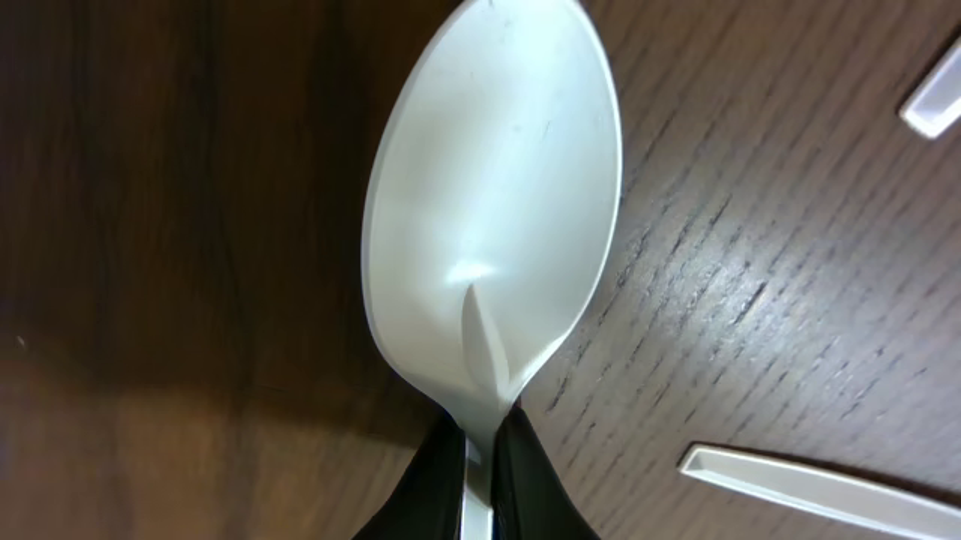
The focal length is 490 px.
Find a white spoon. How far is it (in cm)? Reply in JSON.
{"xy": [496, 188], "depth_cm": 7.2}
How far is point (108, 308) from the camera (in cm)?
8.2
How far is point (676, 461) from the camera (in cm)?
10.1
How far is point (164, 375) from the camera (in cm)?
8.8
